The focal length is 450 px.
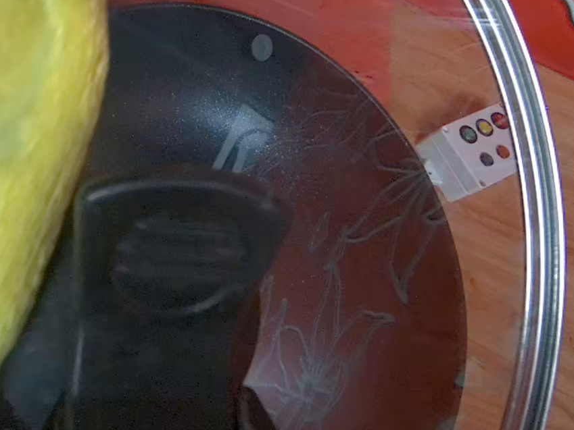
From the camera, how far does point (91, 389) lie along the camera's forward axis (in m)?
0.073

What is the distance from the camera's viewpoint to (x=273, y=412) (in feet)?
0.837

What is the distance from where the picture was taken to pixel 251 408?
3.58 inches

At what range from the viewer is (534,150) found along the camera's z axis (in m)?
0.200

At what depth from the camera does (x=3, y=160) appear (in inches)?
2.71

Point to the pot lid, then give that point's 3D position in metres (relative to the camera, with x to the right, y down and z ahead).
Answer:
[542, 208], at (0.088, -0.004, 0.199)

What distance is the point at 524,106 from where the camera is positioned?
199 millimetres

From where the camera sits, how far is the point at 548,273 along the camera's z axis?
19.9cm
